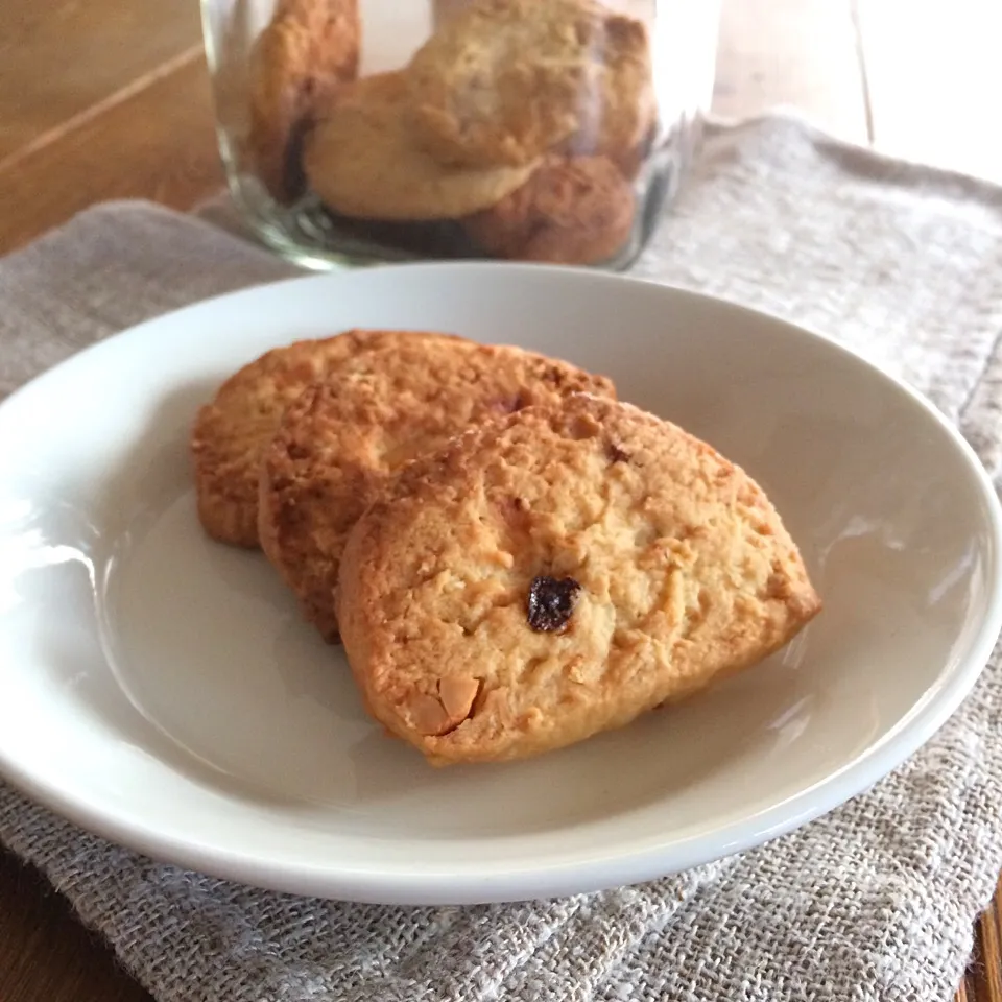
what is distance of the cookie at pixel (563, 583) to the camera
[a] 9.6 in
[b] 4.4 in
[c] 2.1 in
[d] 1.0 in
[a] 9.6 in
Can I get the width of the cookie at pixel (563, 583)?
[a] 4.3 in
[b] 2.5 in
[b] 2.5 in
